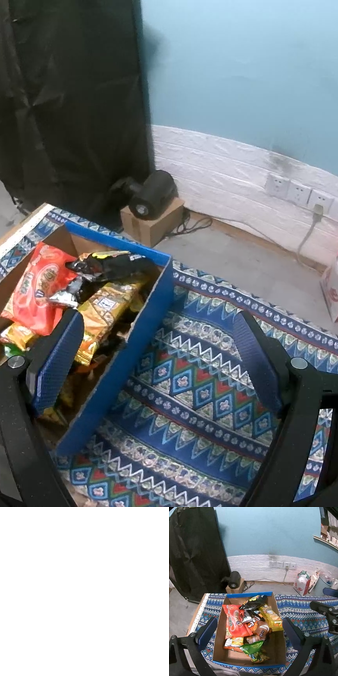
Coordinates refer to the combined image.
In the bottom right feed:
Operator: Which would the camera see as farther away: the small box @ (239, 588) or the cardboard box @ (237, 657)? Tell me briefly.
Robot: The small box, I'd say.
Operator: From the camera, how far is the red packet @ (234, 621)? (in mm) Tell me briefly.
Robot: The depth is 261 mm.
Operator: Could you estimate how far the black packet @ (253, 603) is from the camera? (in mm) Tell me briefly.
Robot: I'd estimate 305 mm.
